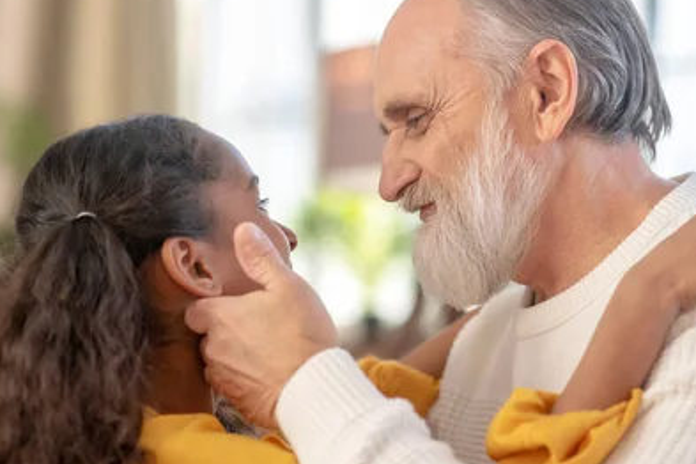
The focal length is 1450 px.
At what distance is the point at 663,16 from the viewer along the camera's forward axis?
496 cm

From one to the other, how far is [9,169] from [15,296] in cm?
556

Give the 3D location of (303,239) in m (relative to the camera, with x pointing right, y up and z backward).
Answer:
(-0.19, -0.03, -6.22)

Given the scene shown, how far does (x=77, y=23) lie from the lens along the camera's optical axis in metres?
7.50

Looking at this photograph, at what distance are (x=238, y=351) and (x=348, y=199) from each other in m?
4.29

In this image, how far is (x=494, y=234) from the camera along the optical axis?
2067 mm

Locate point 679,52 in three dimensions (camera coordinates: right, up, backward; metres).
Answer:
(1.13, 0.61, -4.90)

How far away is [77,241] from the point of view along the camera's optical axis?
1.82 metres

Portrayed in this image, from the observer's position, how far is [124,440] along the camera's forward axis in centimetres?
173

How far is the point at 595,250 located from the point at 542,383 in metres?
0.21

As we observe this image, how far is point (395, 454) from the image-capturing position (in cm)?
159

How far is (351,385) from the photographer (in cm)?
165

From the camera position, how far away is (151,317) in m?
1.91

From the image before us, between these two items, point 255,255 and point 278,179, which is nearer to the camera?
point 255,255

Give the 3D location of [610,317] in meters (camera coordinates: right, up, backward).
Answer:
(0.31, -0.10, -1.73)

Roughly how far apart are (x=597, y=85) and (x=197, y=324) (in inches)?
26.4

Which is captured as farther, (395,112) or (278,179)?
(278,179)

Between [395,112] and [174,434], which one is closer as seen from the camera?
[174,434]

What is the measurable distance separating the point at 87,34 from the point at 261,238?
5751 millimetres

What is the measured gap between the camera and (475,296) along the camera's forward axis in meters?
2.13

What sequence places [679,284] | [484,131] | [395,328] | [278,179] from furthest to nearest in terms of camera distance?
[278,179], [395,328], [484,131], [679,284]

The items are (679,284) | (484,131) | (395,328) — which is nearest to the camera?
(679,284)

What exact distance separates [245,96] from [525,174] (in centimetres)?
520
